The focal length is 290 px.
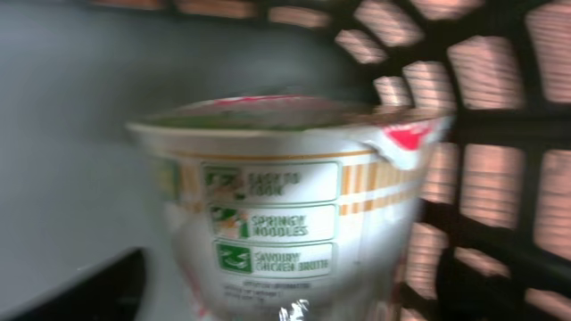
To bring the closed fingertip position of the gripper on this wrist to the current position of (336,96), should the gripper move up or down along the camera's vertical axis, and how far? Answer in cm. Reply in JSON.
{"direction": "up", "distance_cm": 7.2}

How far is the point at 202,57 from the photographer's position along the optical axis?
160 millimetres

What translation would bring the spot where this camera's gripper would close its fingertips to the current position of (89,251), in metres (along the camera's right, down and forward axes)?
(-0.105, 0.014, 0.059)

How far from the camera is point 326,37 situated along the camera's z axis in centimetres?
16.8

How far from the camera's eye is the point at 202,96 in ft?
0.53

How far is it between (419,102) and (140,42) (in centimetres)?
16.3

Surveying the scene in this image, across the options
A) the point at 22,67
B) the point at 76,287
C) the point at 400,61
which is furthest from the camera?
the point at 400,61

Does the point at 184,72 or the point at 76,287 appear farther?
the point at 184,72

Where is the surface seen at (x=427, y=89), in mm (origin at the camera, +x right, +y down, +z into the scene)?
(86, -44, 176)

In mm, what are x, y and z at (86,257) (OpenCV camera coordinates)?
(-107, 51, 154)

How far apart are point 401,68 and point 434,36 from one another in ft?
0.09

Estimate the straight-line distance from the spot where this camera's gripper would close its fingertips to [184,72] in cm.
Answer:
11.8

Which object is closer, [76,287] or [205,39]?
[76,287]

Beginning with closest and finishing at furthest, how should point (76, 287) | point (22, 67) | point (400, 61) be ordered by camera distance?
1. point (76, 287)
2. point (22, 67)
3. point (400, 61)

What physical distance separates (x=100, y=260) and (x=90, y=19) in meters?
0.13

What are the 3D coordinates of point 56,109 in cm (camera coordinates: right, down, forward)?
(-11.5, -2.6, 14.4)

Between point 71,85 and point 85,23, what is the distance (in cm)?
3.2

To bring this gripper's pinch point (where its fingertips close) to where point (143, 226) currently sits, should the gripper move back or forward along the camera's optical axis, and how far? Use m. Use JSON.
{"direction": "forward", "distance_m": 0.065}

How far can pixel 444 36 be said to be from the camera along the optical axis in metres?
0.17

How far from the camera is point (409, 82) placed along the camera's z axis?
17.5 centimetres

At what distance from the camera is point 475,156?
184 millimetres

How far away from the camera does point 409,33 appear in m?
0.17

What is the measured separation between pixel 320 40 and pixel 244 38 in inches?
1.72

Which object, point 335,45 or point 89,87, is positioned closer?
point 89,87

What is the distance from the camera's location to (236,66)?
0.537 feet

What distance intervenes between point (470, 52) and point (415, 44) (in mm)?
36

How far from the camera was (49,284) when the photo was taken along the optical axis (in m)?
0.15
